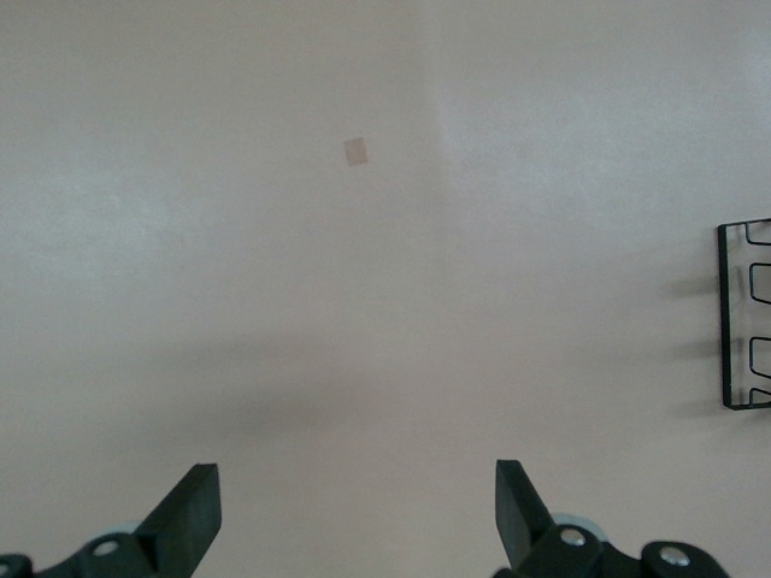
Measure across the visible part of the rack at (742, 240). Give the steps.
Actual span ≈ 22.8 cm
Edges: (743, 222), (743, 408)
Span in the image = 408 − 222 = 186 px
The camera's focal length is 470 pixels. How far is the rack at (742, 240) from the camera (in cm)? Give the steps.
Depth = focal length × actual span ÷ span in the image = 470 × 22.8 ÷ 186 = 57.6 cm
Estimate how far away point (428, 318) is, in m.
0.569
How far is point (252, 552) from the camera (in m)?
0.609
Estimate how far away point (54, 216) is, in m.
0.566
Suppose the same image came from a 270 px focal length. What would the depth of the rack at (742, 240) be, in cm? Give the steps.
Depth = focal length × actual span ÷ span in the image = 270 × 22.8 ÷ 186 = 33.1 cm
